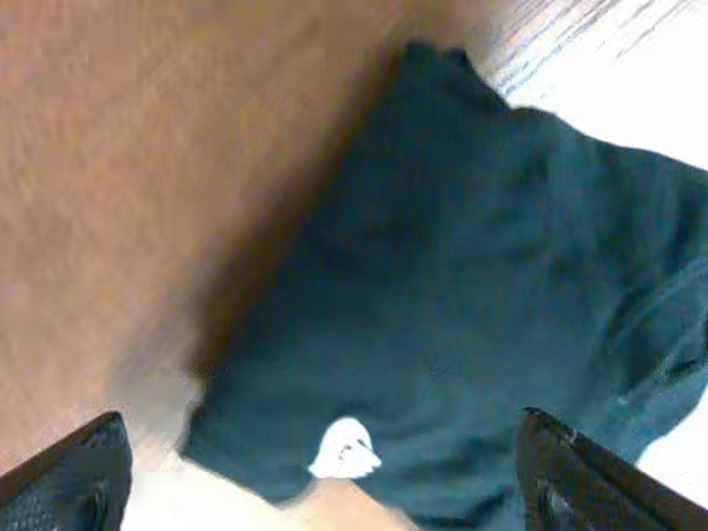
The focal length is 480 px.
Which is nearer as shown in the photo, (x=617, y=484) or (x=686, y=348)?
(x=617, y=484)

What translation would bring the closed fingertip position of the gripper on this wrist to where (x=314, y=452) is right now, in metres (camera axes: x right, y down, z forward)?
(-0.007, 0.031, 0.070)

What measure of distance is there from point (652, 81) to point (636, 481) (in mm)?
202

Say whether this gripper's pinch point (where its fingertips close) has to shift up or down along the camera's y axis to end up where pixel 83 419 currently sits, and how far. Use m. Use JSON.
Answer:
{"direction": "down", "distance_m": 0.026}

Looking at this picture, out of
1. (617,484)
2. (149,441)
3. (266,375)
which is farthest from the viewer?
(149,441)

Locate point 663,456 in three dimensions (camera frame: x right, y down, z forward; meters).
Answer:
(0.160, 0.099, 0.255)

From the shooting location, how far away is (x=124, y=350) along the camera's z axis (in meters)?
0.18

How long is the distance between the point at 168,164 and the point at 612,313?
17.2 cm

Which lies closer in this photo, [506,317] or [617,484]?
[617,484]

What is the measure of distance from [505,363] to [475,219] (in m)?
0.05

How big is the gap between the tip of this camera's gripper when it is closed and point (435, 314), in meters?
0.08

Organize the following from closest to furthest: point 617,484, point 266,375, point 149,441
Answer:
point 617,484, point 266,375, point 149,441

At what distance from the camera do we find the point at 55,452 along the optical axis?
2.82 inches

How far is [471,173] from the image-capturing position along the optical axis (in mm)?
164

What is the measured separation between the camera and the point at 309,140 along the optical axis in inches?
7.10

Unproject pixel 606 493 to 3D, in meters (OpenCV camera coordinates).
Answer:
(0.035, 0.032, 0.068)

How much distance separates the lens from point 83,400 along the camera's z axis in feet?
0.58

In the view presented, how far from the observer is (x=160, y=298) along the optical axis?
0.582ft

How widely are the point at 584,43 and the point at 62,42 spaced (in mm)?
198

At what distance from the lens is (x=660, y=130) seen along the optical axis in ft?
0.71

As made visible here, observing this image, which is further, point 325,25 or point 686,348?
point 686,348

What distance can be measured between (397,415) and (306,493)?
0.06 m

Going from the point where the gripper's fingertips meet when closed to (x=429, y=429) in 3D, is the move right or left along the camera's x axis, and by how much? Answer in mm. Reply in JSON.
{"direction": "right", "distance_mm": 33}

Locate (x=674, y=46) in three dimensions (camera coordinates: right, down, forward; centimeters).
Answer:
(13.6, -9.3, 21.1)

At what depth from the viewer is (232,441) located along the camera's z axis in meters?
0.16

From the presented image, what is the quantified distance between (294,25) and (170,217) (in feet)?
0.27

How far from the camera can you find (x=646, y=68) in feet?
0.69
